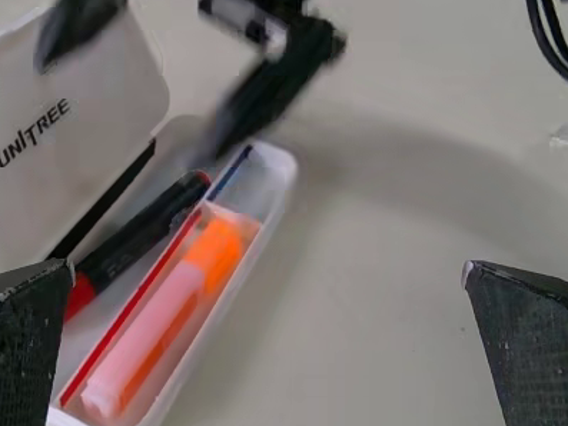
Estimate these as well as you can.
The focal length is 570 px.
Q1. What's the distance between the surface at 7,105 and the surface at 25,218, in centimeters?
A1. Roughly 5.3 cm in a straight line.

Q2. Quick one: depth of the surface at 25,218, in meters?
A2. 0.256 m or so.

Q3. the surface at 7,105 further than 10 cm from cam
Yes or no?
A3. yes

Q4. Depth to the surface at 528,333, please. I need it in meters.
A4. The depth is 0.086 m.

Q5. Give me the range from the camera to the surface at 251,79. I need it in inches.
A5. Around 8.2 in.

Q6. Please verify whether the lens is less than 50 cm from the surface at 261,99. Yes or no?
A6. yes

